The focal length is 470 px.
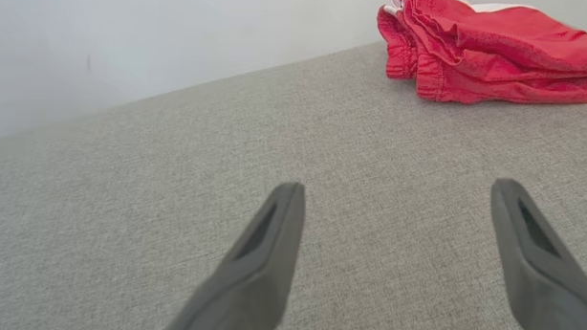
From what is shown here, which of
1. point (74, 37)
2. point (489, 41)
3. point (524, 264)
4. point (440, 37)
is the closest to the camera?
point (524, 264)

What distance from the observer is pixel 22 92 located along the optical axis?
602mm

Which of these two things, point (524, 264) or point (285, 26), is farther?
point (285, 26)

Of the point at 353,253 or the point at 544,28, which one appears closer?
the point at 353,253

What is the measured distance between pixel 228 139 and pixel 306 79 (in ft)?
0.326

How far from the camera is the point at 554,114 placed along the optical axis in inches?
10.30

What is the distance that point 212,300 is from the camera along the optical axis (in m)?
0.080

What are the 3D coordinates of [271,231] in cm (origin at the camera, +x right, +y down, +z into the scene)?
(-0.4, 1.3, 9.5)

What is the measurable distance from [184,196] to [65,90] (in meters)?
0.389

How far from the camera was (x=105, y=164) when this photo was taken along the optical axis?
1.111 ft

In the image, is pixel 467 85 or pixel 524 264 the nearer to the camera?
pixel 524 264

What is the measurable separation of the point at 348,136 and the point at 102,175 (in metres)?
0.155

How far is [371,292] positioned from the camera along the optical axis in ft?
0.636

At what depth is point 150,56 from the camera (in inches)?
23.29

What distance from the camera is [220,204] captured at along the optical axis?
26.8 centimetres

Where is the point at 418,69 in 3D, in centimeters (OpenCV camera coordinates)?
(8.6, -6.8, 31.5)

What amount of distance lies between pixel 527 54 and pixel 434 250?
5.77 inches

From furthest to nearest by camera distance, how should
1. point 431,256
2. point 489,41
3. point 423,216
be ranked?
point 489,41
point 423,216
point 431,256

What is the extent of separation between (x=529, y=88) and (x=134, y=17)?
0.451 meters

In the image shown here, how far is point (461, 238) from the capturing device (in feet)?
0.665

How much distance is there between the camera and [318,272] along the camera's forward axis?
0.210 m

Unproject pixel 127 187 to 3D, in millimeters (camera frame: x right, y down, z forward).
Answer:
(-96, 13, 307)

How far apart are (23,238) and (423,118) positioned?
237mm
